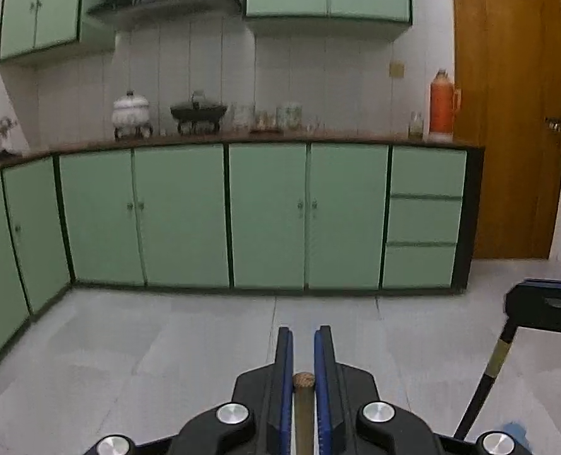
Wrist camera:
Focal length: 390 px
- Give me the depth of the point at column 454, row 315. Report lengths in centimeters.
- About 165.8 cm.
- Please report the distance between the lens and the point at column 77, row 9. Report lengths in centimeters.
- That's 161.0 cm.
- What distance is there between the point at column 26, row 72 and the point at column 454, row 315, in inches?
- About 114.5 in.
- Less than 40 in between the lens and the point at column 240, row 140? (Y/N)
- N
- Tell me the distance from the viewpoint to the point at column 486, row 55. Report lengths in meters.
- Estimated at 1.939 m.
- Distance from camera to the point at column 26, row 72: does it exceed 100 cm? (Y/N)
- Y
